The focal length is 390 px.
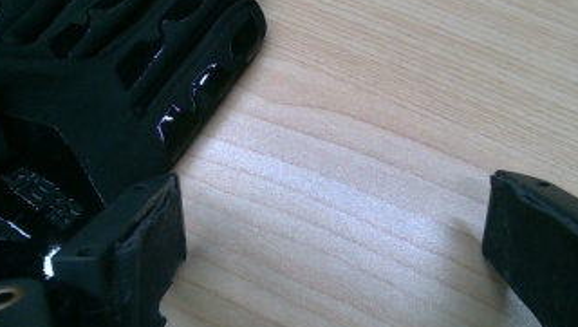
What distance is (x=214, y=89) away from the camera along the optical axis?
0.125 metres

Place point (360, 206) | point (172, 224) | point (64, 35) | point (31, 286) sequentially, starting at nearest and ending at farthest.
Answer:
1. point (31, 286)
2. point (172, 224)
3. point (360, 206)
4. point (64, 35)

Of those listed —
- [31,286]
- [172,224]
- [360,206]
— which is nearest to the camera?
[31,286]

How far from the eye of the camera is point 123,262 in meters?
0.061

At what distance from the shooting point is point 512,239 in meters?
0.080

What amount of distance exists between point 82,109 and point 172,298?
0.061 m

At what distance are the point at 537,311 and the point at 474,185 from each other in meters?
0.044

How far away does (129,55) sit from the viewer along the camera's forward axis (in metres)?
0.125

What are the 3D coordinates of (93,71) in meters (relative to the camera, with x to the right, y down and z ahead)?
(-0.060, -0.028, 0.121)

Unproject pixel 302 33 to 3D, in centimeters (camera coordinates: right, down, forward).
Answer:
(0.5, -4.7, 14.2)

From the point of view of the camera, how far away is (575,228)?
2.51 inches

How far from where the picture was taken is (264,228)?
0.106 m

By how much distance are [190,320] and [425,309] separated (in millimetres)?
57

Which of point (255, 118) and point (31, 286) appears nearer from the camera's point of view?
point (31, 286)

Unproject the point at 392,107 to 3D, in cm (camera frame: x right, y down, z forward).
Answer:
(3.3, -1.8, 12.5)

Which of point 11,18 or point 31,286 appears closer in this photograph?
point 31,286

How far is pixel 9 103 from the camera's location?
11.5 cm

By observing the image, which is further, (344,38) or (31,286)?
(344,38)

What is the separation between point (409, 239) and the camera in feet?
0.340

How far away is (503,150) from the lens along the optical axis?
4.57 inches

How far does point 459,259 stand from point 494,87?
0.062 m

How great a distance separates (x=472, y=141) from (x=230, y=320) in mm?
86
